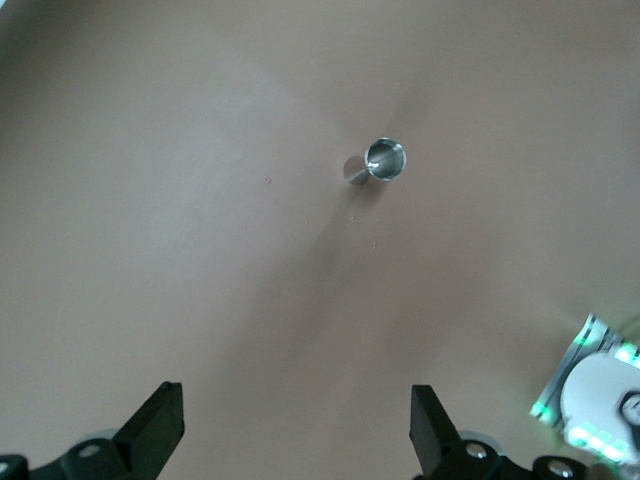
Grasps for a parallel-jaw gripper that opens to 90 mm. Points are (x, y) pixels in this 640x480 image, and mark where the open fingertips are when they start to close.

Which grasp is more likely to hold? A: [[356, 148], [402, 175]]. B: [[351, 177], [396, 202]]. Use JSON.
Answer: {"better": "A", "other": "misses"}

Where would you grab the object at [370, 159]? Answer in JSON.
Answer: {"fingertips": [[370, 135], [389, 186]]}

